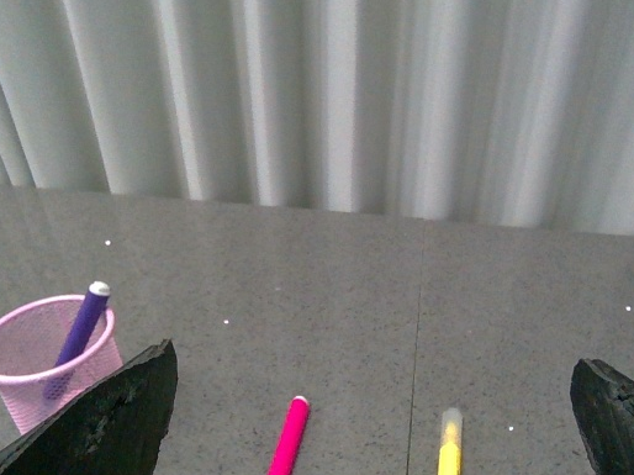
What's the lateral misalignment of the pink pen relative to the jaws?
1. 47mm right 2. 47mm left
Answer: 2
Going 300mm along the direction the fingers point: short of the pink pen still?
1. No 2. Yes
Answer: 1
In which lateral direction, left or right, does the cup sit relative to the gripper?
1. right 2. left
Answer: 2
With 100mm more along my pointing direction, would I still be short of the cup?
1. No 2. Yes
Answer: 2
